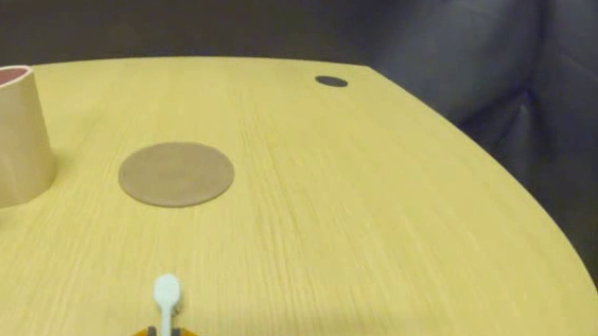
Depth-wise, of the surface at (44,278) and the surface at (403,120), the nearer is the surface at (44,278).
The z-distance from the camera to the surface at (281,187) is 25 cm.
In camera coordinates, the surface at (401,134) has a depth of 39 cm.
The depth of the surface at (447,175) is 32 cm.
Measured in 3D, the distance from the surface at (447,175) to the surface at (281,187) is 18 cm.
